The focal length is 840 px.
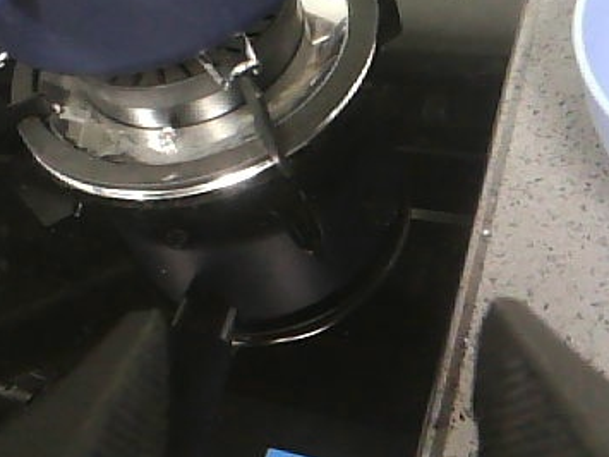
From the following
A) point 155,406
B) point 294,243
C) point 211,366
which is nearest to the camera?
point 155,406

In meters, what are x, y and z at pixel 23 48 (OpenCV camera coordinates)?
(-0.104, -0.066, 0.309)

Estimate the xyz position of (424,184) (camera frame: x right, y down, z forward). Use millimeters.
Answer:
(48, -17, 331)

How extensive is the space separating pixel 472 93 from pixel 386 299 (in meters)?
0.103

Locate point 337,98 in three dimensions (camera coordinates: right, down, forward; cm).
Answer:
(1.4, -5.6, 35.9)

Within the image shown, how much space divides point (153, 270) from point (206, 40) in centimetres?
9.4

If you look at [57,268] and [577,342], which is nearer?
[577,342]

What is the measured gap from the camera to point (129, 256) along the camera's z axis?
34.4 centimetres

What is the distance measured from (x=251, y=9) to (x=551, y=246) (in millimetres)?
141

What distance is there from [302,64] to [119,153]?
3.55 inches

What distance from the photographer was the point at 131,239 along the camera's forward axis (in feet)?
1.145

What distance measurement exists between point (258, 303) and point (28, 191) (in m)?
0.130

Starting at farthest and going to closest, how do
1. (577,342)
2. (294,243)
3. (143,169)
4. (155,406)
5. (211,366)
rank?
(143,169), (294,243), (211,366), (577,342), (155,406)

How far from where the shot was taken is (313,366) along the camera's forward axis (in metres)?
0.298

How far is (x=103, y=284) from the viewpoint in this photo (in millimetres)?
339

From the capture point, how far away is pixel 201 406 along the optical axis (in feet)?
0.981

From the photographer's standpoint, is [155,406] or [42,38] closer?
[155,406]

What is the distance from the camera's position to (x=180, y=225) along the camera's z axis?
0.347 meters

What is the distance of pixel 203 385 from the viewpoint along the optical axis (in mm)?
303

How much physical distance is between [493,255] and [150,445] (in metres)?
0.225

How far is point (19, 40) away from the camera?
0.304m

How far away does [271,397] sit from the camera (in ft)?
0.968

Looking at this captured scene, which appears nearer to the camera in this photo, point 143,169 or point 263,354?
point 263,354
